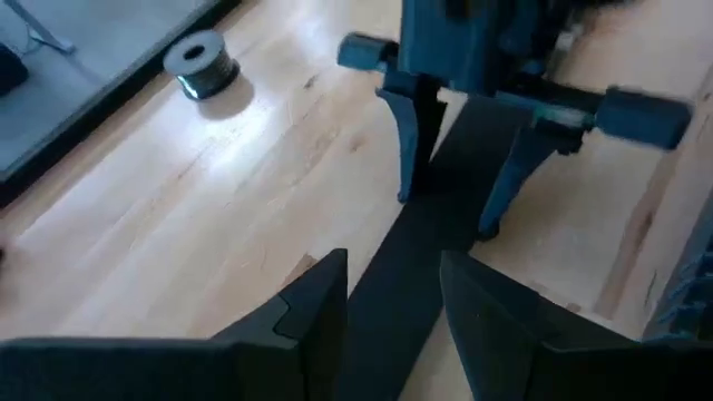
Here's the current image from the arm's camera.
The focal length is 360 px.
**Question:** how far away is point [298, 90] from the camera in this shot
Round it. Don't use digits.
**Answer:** Thirty-five centimetres

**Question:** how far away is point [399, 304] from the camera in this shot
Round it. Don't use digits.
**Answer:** Twenty-two centimetres

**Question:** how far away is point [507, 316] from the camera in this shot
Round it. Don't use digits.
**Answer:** Seven centimetres

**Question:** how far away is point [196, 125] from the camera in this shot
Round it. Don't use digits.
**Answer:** Thirty-six centimetres

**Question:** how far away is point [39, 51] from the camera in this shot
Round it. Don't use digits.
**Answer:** Two hundred fifty-two centimetres

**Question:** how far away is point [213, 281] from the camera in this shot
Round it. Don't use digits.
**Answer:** Twenty-six centimetres

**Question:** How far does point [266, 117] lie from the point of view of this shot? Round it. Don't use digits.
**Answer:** Thirty-four centimetres

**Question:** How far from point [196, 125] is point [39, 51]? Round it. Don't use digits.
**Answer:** Three hundred sixteen centimetres

